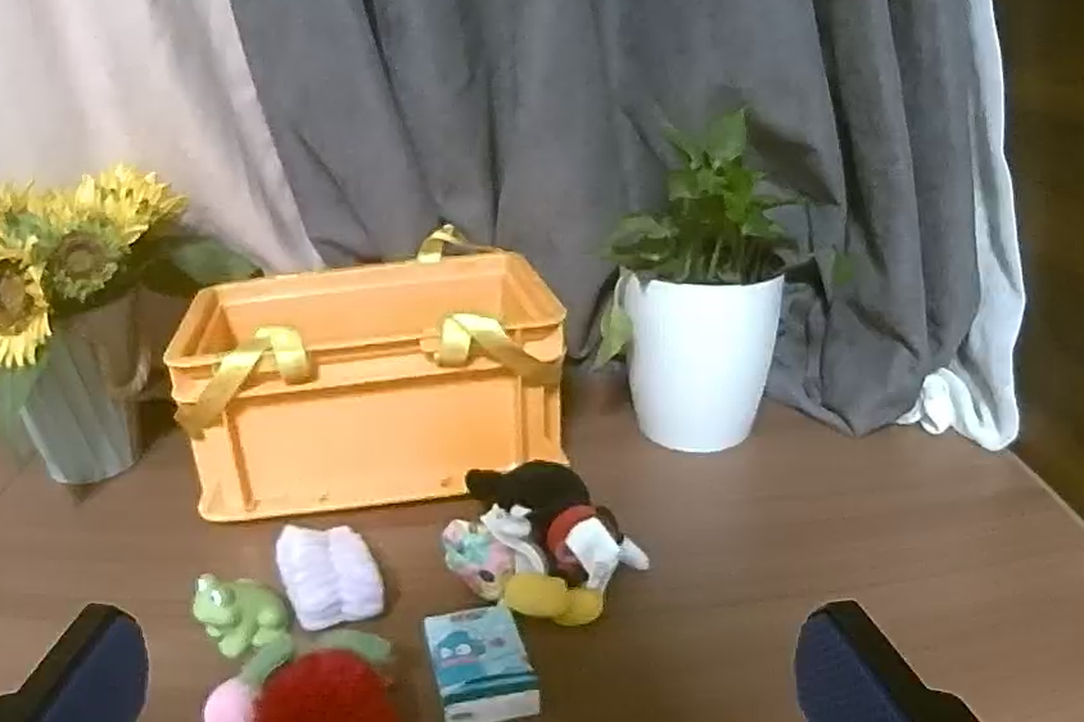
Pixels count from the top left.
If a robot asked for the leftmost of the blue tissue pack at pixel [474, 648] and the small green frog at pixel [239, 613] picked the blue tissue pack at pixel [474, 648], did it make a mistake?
yes

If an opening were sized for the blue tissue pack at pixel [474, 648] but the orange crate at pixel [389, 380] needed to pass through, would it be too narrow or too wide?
too narrow

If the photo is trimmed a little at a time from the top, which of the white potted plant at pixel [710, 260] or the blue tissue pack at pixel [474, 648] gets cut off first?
the white potted plant

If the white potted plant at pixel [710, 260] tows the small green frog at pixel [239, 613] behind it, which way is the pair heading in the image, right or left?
right

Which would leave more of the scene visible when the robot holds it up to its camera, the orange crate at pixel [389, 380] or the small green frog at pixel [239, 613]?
the small green frog

